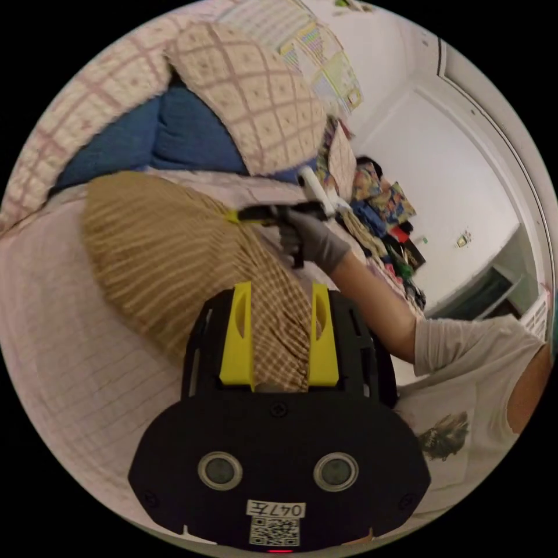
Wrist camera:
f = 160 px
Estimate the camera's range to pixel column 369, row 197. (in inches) ~89 in.
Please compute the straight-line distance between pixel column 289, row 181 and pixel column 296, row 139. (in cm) ~34 cm.
